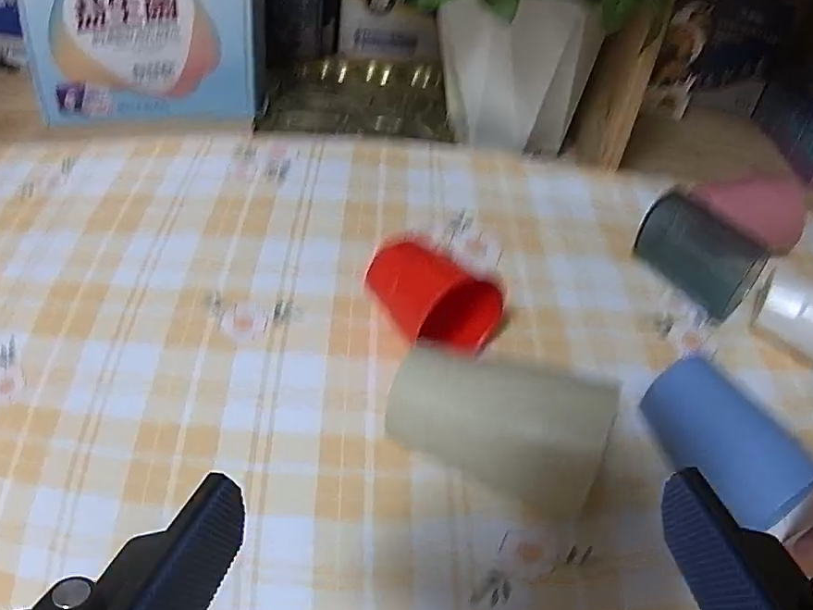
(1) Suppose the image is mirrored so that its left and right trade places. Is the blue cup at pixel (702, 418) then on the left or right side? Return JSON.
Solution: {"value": "left"}
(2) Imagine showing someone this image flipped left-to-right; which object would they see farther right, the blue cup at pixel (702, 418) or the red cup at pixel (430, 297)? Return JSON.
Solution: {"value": "the red cup"}
